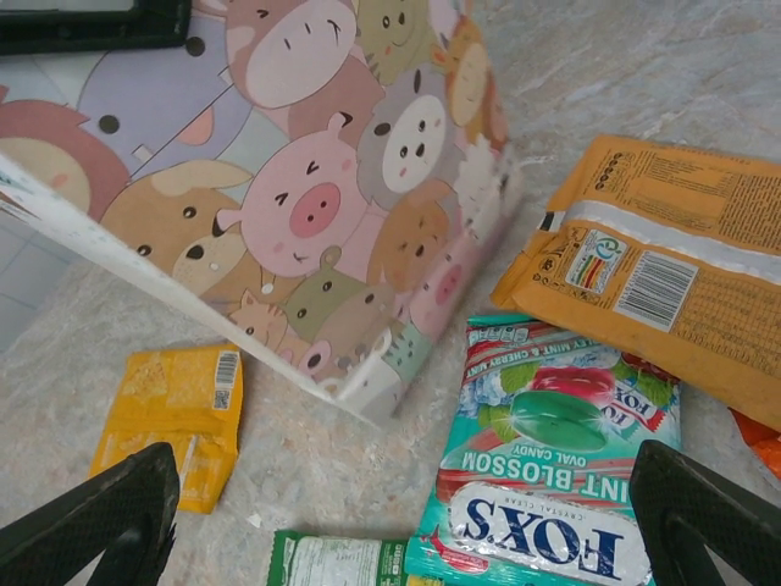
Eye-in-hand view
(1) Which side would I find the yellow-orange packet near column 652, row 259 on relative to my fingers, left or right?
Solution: Right.
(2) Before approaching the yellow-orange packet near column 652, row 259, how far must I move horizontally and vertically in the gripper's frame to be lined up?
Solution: Right 14.0 centimetres, then down 2.7 centimetres.
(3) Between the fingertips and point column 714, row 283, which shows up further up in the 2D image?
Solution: Point column 714, row 283.
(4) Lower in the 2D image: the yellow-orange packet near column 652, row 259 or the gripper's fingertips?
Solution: The gripper's fingertips.
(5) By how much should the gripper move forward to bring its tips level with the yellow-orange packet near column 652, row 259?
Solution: About 18.0 centimetres.
